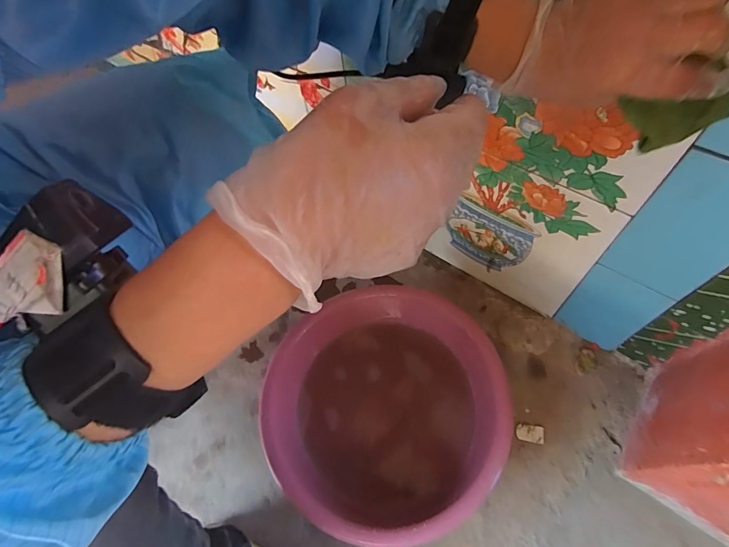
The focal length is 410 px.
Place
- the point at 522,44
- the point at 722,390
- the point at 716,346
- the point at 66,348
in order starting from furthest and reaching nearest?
the point at 716,346 > the point at 722,390 > the point at 522,44 > the point at 66,348

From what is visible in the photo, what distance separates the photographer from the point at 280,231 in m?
0.146

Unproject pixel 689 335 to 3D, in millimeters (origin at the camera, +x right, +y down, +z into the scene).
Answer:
(426, 81, 533)

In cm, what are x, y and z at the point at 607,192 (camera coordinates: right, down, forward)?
(26.7, -8.9, 44.4)

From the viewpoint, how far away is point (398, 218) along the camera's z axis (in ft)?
0.546

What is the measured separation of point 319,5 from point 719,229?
42.2 centimetres

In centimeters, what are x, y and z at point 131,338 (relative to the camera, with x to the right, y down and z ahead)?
(-8.3, 2.3, 14.5)

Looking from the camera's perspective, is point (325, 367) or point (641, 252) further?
point (325, 367)

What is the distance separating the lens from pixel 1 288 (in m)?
0.155

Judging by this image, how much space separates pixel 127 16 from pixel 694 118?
37.8 cm

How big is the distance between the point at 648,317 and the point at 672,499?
0.801 ft

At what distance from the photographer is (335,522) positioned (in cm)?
50.7

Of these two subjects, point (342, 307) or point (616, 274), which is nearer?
point (616, 274)

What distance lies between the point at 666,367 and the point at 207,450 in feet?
2.354

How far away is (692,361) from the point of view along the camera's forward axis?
54.7 cm

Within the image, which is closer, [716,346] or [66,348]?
[66,348]

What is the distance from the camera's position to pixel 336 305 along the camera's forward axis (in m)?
0.654

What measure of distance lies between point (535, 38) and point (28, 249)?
0.321m

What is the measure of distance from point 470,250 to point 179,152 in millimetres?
484

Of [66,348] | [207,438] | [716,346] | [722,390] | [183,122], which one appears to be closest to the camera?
[66,348]

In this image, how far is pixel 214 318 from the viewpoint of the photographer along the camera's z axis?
5.88 inches

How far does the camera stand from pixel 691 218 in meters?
0.406

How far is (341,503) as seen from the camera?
524mm
